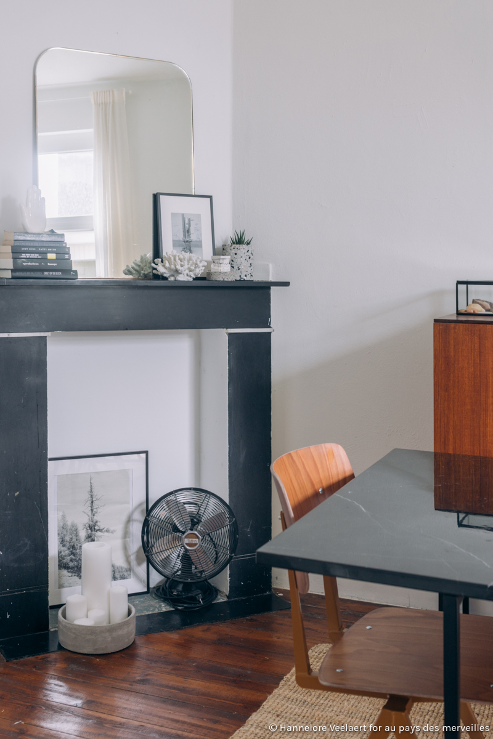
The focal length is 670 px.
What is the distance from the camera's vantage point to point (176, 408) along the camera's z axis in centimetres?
304

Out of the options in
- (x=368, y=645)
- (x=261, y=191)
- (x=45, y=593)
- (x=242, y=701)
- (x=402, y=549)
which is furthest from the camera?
(x=261, y=191)

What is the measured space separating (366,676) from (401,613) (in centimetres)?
33

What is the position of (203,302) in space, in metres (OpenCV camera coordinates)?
(-0.18, -0.28, 2.77)

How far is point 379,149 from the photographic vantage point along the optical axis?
2766 millimetres

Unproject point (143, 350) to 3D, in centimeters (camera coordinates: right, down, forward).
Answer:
(-45, -9, 295)

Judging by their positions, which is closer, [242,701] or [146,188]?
[242,701]

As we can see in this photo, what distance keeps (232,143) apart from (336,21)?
661mm

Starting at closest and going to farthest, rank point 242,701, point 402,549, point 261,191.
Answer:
point 402,549 → point 242,701 → point 261,191

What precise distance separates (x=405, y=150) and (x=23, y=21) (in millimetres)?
1564

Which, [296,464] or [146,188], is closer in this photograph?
[296,464]

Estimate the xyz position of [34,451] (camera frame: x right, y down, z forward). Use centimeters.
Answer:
(-80, 31, 252)

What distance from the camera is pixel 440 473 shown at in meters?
1.76

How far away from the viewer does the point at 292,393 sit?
9.94 feet

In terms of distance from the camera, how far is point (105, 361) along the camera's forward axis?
288 centimetres

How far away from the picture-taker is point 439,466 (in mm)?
1850

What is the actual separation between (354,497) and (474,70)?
6.19 feet

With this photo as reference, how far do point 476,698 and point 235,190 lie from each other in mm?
2346

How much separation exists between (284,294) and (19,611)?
1682 millimetres

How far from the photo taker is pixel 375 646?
150 cm

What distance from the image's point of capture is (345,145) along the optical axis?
283cm

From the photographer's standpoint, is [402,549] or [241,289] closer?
[402,549]

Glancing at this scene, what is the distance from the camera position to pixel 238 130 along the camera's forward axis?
3033mm
